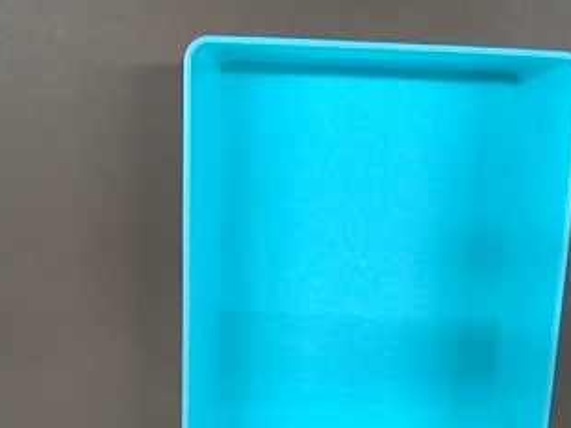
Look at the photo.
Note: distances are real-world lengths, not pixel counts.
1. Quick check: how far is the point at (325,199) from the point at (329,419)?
16.3 centimeters
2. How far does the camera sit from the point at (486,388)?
51.4 centimeters
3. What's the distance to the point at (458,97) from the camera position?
48.0 centimeters
